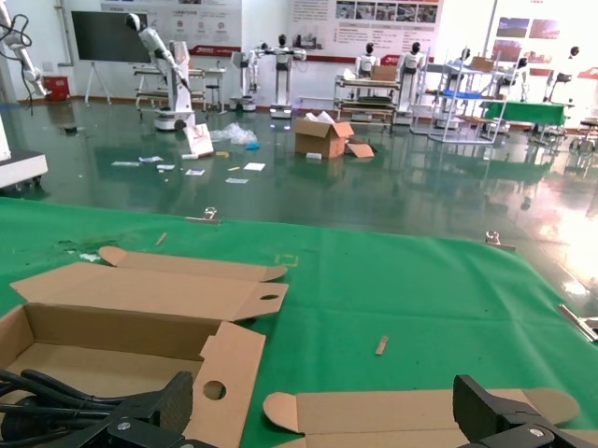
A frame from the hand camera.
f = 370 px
Prompt: Could you estimate how far the spot at pixel (92, 129) is from the camera? Answer in m.
Response: 4.56

Prompt: Say the depth of the spot at pixel (391, 329). Answer in m.
Response: 0.48

Prompt: What is the depth value of the holed box at (229, 355)? Answer in m.
Response: 0.35

Prompt: Could you check which is nearer to the camera, the spot at pixel (317, 191) or the spot at pixel (481, 227)?
Response: spot at pixel (481, 227)

Prompt: For the spot at pixel (569, 336) and the spot at pixel (518, 259), which is farther from the camera?
Response: spot at pixel (518, 259)

Prompt: What is the Euclidean distance between the spot at pixel (518, 259) and the holed box at (229, 355)? Answer in m.
Response: 0.56

Prompt: What distance separates the spot at pixel (337, 63) from the camera? Answer in m.
Response: 5.47

